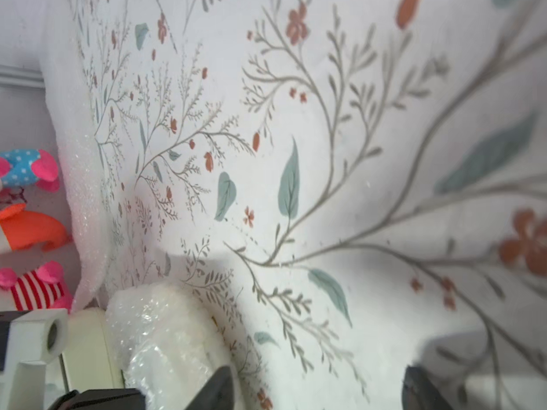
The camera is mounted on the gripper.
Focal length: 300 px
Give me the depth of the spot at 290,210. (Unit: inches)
5.3 in
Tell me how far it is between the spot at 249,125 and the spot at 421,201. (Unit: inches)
3.8 in
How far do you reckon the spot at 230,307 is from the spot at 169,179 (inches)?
4.3 in
